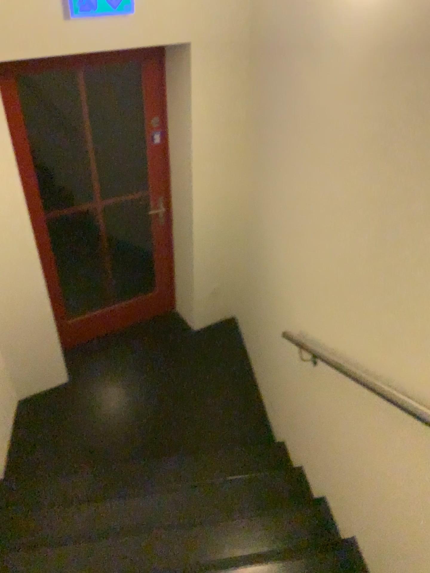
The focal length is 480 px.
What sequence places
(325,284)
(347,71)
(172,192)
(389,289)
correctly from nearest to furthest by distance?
(389,289)
(347,71)
(325,284)
(172,192)

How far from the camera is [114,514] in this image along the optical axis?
224 cm

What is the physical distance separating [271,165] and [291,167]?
0.35 metres

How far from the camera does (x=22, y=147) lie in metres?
2.50

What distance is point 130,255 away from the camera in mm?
4539

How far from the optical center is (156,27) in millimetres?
2494

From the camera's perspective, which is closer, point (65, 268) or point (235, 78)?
point (235, 78)

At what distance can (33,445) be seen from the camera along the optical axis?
2.88 metres

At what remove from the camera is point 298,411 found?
8.49ft

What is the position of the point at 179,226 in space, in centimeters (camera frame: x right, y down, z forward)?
(-25, -39, 343)

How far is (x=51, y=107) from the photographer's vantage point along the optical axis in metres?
3.32

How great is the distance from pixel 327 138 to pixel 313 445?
146cm

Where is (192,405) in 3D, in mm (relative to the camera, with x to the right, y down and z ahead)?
(-144, 837, 3229)

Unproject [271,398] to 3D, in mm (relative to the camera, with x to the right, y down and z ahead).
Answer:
(370, 768, 3129)

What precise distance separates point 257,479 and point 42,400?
1578 mm

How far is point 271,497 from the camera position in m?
2.31

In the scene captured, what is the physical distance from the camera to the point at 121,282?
434 centimetres

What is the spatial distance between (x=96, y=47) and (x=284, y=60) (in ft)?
3.03

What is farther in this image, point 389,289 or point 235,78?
point 235,78

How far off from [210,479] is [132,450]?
22.5 inches

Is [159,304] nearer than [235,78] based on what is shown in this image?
No

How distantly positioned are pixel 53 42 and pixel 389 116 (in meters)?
1.66

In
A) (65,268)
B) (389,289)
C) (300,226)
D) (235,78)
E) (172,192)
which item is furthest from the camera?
(65,268)
